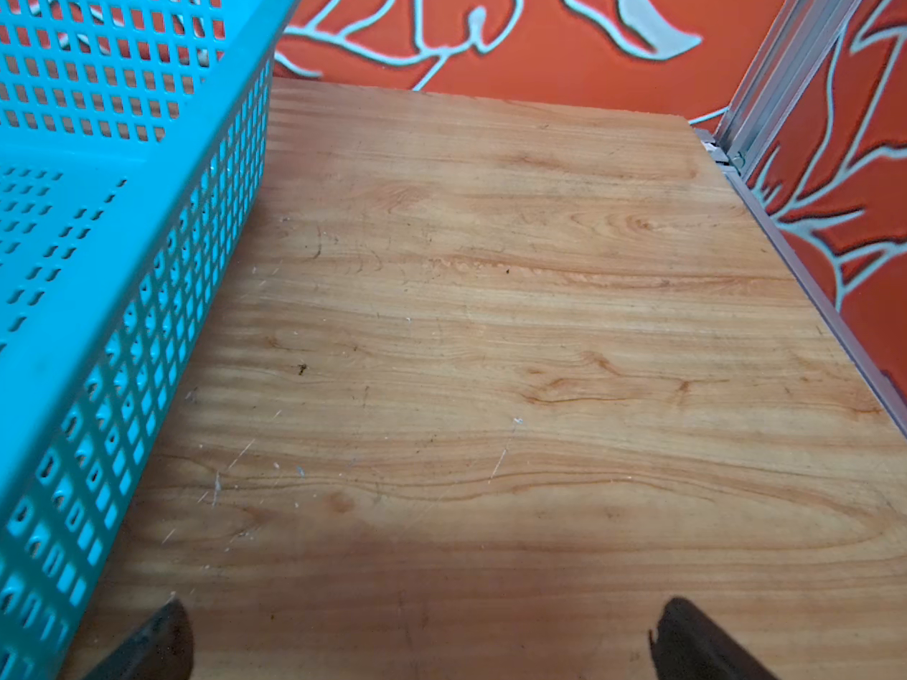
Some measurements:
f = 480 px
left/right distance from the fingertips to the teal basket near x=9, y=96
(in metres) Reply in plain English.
About 0.235 m to the left, I think.
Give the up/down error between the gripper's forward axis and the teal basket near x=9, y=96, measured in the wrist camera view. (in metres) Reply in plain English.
Nudge it 0.084 m up.
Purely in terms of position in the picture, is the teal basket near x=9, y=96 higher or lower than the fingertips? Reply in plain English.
In the picture, the teal basket near x=9, y=96 appears higher than the fingertips.
